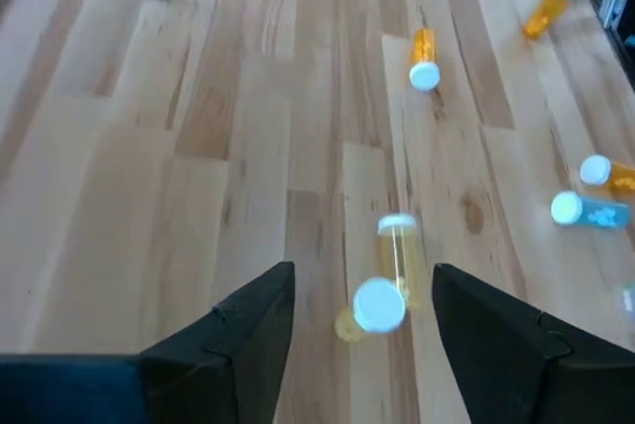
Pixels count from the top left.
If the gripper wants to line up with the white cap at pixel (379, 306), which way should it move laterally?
right
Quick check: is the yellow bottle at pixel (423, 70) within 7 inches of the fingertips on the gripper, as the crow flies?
no
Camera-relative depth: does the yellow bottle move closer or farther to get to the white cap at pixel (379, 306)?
closer
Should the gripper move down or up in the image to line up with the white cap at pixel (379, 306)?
down
